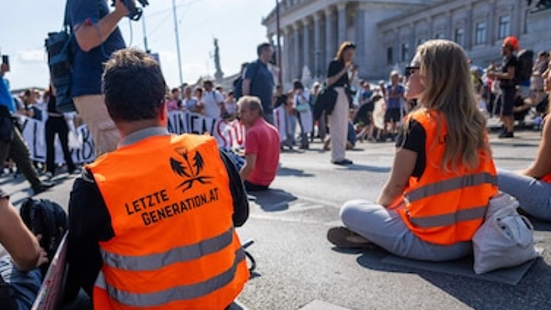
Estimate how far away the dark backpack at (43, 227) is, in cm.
216.2
